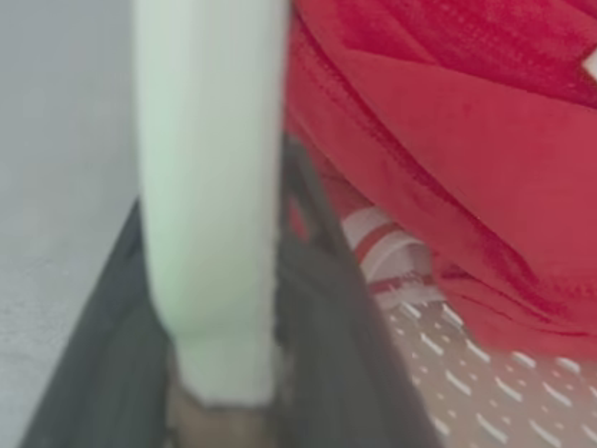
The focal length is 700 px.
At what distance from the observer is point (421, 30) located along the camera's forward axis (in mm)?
216

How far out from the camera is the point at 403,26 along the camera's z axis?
0.216 meters

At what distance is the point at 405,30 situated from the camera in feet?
0.710

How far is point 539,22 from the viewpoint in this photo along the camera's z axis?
0.202 m

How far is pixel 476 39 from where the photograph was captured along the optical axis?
20.9 centimetres
